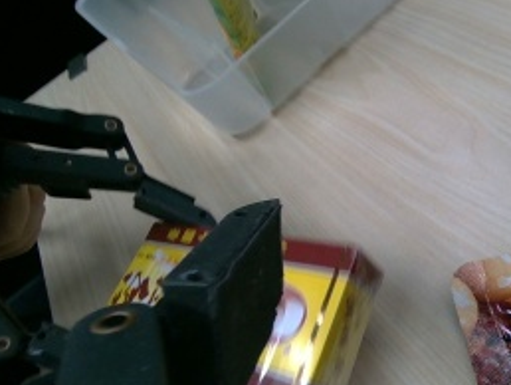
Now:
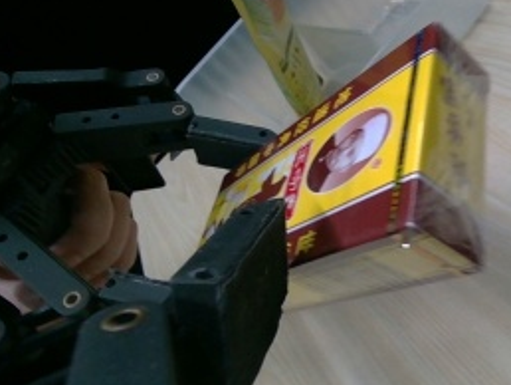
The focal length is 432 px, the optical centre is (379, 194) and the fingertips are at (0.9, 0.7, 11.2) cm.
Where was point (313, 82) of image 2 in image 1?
[249, 9]
